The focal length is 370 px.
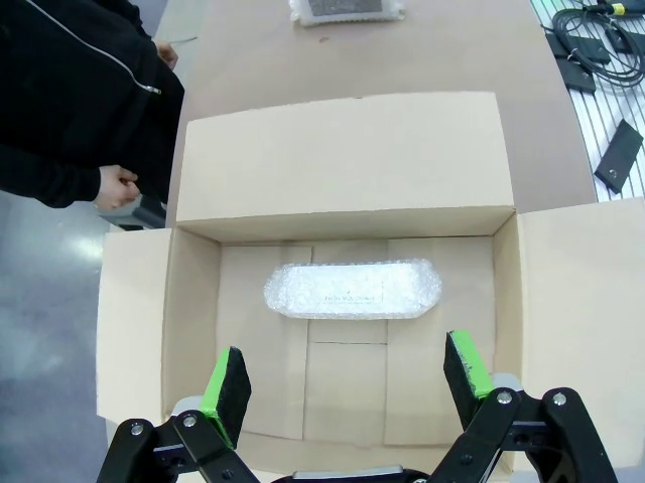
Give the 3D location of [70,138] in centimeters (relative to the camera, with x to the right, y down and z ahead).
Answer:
(-44.6, -19.1, 52.1)

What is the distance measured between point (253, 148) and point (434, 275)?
22.3 cm

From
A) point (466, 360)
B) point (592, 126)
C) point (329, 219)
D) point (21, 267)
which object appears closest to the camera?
point (466, 360)

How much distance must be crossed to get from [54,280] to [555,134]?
2.299m

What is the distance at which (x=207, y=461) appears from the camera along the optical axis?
0.079 m

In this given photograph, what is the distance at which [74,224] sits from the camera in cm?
175.0

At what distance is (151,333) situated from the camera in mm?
359

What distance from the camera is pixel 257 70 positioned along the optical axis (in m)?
0.521

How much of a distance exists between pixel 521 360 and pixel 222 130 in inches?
14.97

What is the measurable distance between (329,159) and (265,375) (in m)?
0.266

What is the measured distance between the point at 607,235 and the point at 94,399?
6.737 feet

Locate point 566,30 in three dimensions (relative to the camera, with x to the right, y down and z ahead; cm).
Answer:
(52.0, -45.6, 54.7)

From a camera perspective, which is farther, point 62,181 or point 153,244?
point 62,181

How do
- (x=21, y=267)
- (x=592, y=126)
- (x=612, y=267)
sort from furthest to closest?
(x=21, y=267) > (x=592, y=126) > (x=612, y=267)

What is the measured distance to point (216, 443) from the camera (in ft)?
0.278

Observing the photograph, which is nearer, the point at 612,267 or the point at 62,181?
the point at 612,267

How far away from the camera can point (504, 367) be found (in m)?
0.327

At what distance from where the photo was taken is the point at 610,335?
238 mm

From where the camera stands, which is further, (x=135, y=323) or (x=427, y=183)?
(x=135, y=323)

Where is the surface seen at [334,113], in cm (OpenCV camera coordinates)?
(1.3, -13.4, 35.1)

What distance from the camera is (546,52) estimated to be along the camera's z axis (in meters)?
0.421

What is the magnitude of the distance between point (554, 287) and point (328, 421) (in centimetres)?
28.7

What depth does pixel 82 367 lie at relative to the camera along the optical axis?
1558mm
